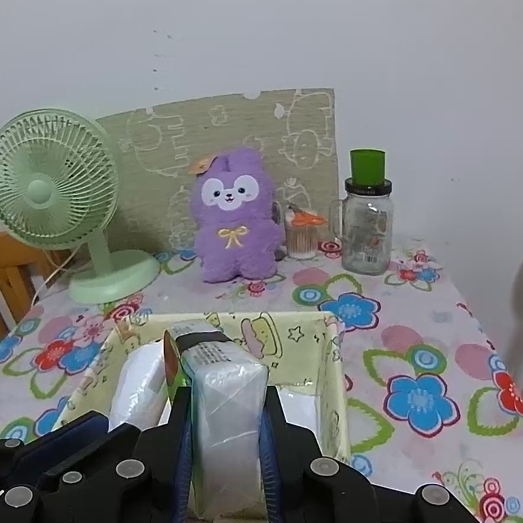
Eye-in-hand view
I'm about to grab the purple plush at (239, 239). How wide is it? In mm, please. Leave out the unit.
122
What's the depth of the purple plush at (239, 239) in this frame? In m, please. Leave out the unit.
0.536
